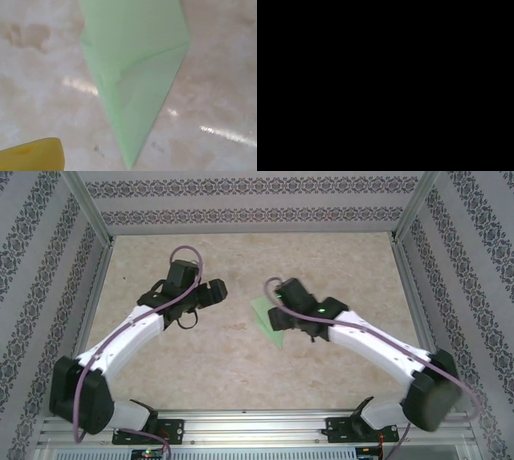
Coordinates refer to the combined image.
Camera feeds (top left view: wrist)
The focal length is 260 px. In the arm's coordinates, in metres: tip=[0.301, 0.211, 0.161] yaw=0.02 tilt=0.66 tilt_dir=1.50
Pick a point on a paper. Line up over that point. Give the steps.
Paper: at (131, 56)
Spot straight below the gripper: (153, 122)
Offset right in the image ≈ -0.022 m
Offset up in the image ≈ 0.063 m
Image right, in the arm's axes = (cos(yaw), sin(yaw)) = (cos(0.02), sin(0.02)) = (1.000, 0.020)
Image up, in the arm's axes = (-sin(yaw), cos(yaw)) = (-0.020, 1.000)
Move = offset right · image right + offset up · image up = -0.022 · (1.000, 0.020) + 0.063 · (-0.020, 1.000) = (-0.023, 0.063) m
New position = tip + move = (0.301, 0.211) + (-0.023, 0.063) = (0.278, 0.274) m
Distance to move = √((-0.023)² + 0.063²) = 0.067 m
Lined up to begin with (within 0.02 m)? 0.067 ≥ 0.02, so no
